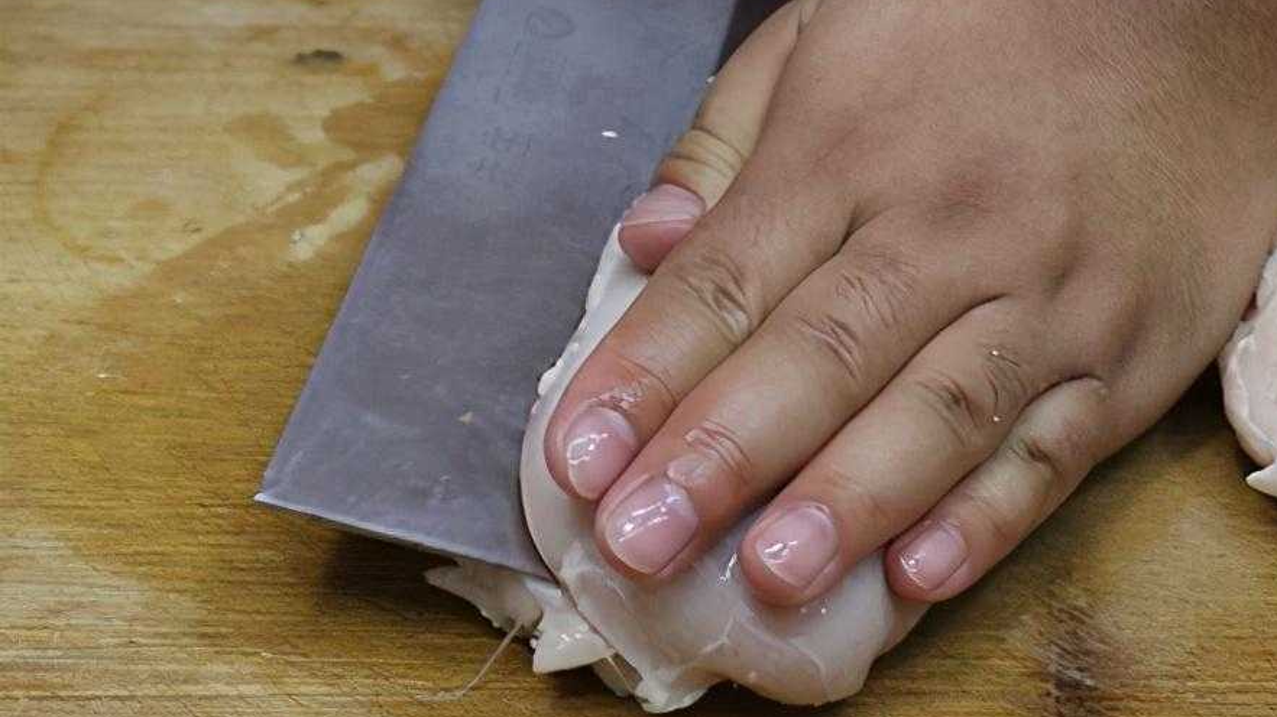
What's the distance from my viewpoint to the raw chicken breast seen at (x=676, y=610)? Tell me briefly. Approximately 61.4 centimeters.
